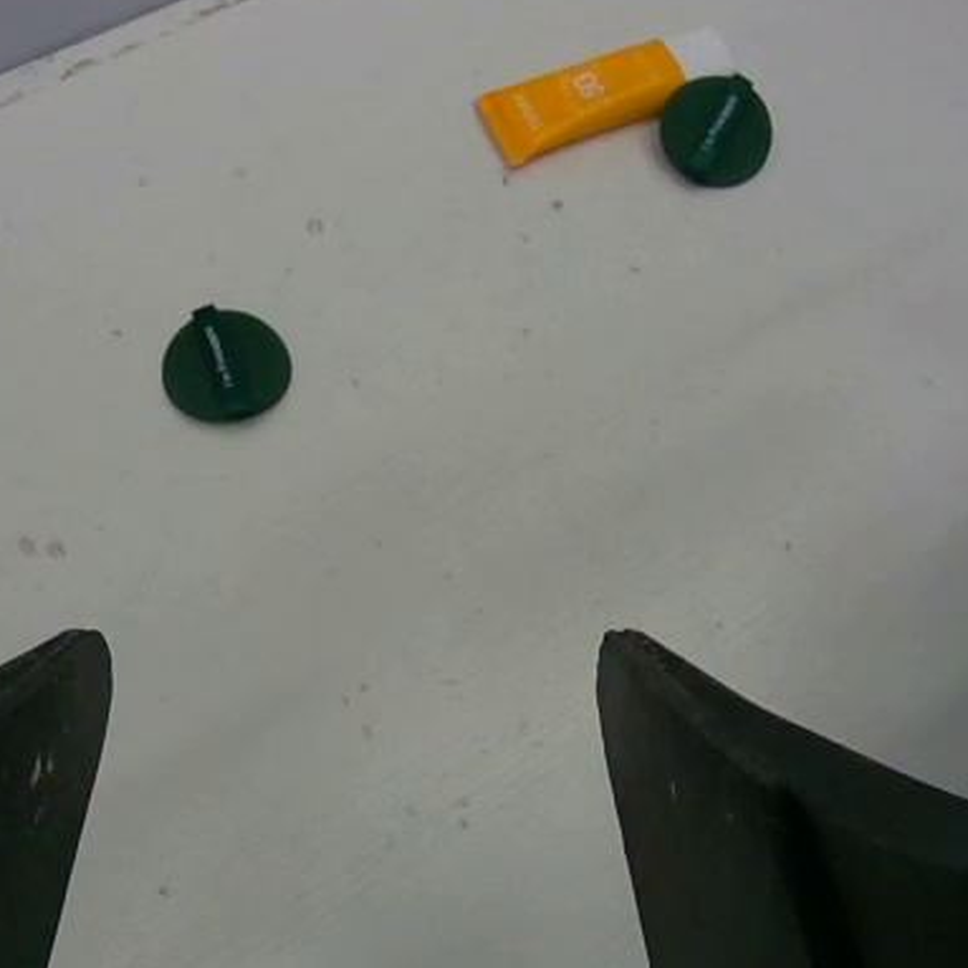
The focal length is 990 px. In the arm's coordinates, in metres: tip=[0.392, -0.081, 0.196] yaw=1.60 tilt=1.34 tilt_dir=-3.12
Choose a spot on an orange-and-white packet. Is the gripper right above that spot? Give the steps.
Orange-and-white packet: pixel (615, 89)
Where the gripper would land: (375, 854)
Error right in the image ≈ 0.110 m
Error up in the image ≈ 0.328 m
Image right, in the arm's axes = (cos(yaw), sin(yaw)) = (cos(1.60), sin(1.60)) = (-0.029, 1.000)
Image up, in the arm's axes = (-sin(yaw), cos(yaw)) = (-1.000, -0.029)
Move = error right × image right + error up × image up = 0.110 × (-0.029, 1.000) + 0.328 × (-1.000, -0.029) = (-0.331, 0.100) m
Goal = tip + move = (0.392, -0.081) + (-0.331, 0.100) = (0.061, 0.019) m
Length of the move = √((-0.331)² + 0.100²) = 0.346 m
Lined up (within 0.02 m)? 0.346 ≥ 0.02, so no
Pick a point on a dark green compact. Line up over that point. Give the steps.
Dark green compact: pixel (226, 365)
Where the gripper would land: (375, 854)
Error right in the image ≈ -0.059 m
Error up in the image ≈ 0.185 m
Image right, in the arm's axes = (cos(yaw), sin(yaw)) = (cos(1.60), sin(1.60)) = (-0.029, 1.000)
Image up, in the arm's axes = (-sin(yaw), cos(yaw)) = (-1.000, -0.029)
Move = error right × image right + error up × image up = -0.059 × (-0.029, 1.000) + 0.185 × (-1.000, -0.029) = (-0.183, -0.064) m
Goal = tip + move = (0.392, -0.081) + (-0.183, -0.064) = (0.209, -0.145) m
Length of the move = √((-0.183)² + (-0.064)²) = 0.194 m
Already lined up (within 0.02 m)? 0.194 ≥ 0.02, so no
